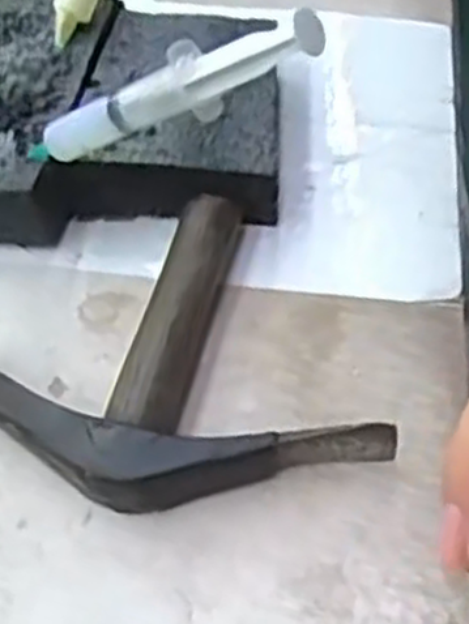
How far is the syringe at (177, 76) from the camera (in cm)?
36.1
